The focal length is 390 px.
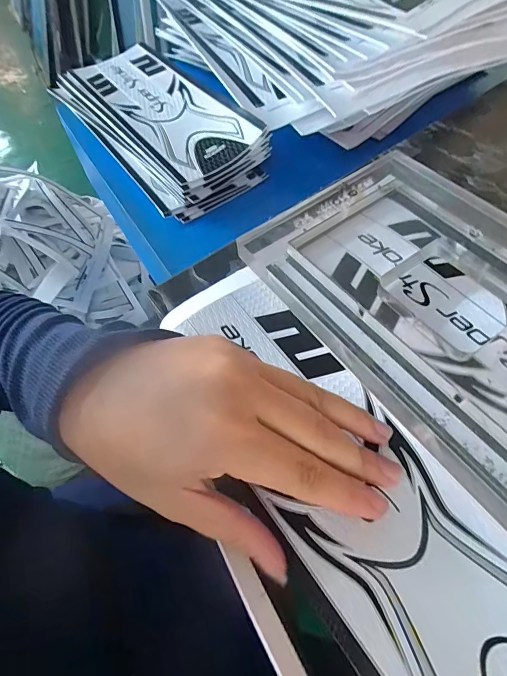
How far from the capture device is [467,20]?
0.35 meters

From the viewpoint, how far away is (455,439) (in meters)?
0.19

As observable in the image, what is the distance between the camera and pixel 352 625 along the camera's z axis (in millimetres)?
173

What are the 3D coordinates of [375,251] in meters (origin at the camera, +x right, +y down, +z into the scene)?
(0.080, -0.057, 0.259)

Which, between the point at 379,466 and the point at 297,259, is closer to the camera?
the point at 379,466

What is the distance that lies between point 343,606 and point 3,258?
0.75 meters

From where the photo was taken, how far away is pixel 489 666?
0.16 meters

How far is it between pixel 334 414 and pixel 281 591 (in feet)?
0.27

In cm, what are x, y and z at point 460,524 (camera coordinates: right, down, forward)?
(9.6, 8.7, 18.8)

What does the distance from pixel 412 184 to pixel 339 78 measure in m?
0.12

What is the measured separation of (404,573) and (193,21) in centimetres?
57.6

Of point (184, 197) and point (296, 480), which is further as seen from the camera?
point (184, 197)

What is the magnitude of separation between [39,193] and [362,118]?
0.62m

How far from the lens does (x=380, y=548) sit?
183 millimetres

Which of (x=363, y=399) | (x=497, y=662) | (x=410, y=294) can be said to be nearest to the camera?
(x=497, y=662)

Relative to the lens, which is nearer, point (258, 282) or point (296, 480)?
point (296, 480)

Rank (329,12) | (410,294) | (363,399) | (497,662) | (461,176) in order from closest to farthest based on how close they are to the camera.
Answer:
(497,662) → (363,399) → (410,294) → (461,176) → (329,12)

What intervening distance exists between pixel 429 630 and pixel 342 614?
0.04m

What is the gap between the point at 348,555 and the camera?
0.18 m

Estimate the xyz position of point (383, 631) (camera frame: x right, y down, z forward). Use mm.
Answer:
(54, 122, 170)

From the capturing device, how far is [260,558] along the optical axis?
0.18m

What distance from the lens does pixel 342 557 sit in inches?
7.22

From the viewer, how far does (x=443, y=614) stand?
0.17 metres
